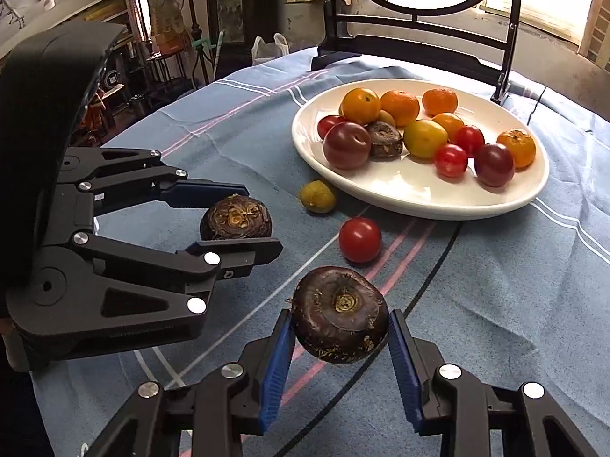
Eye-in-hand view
Of the right or left border of the picture, which does the cloth at (583, 292) sit nearer to?
Answer: right
The plate at (406, 186) never gets reached by a sideways scan starting at the image centre if the scan goes which way, left or right?
Answer: left
